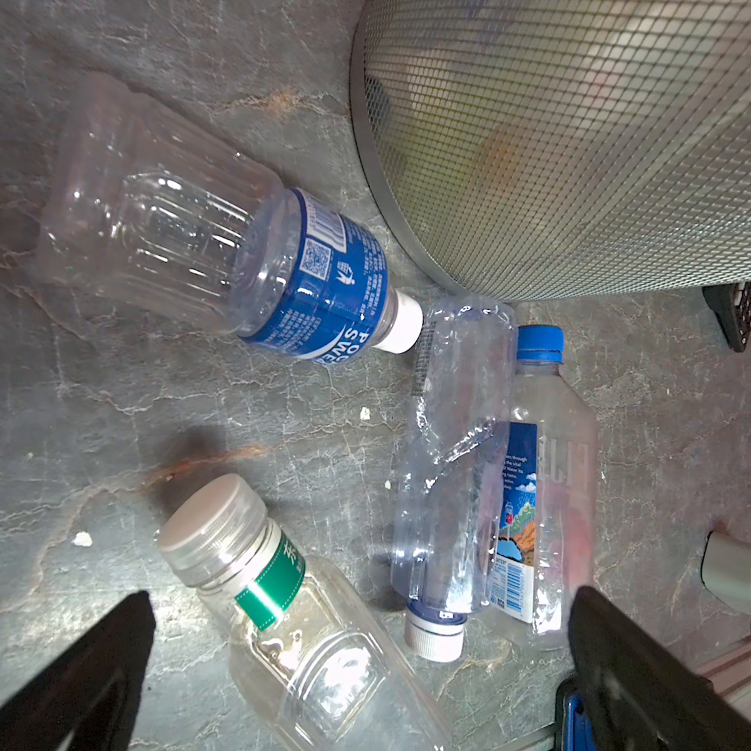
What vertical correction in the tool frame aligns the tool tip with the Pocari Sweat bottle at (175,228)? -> Up: 67 mm.
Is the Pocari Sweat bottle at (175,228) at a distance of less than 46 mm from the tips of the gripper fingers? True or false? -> False.
